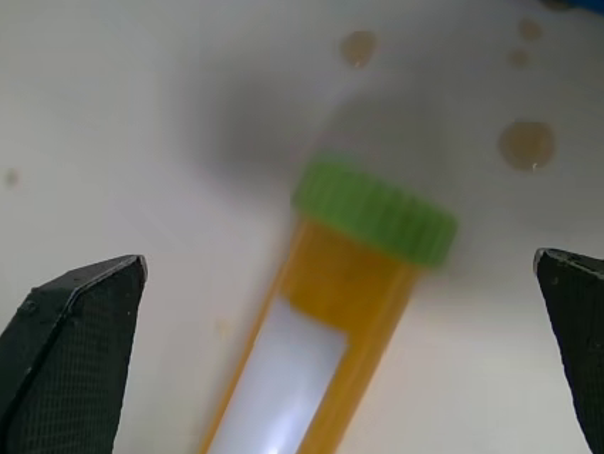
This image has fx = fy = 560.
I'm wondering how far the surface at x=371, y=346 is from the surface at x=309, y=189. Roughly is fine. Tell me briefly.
My estimate is 0.04 m.
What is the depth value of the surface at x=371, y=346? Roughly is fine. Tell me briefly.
Around 0.13 m.
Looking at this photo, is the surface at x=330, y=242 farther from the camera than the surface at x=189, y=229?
no
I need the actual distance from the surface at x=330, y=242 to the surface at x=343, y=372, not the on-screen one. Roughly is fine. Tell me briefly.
Approximately 0.03 m.
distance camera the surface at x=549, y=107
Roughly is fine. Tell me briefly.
The camera is 0.13 m from the surface at x=549, y=107.
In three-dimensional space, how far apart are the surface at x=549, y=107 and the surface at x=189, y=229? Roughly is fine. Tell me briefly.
My estimate is 0.09 m.
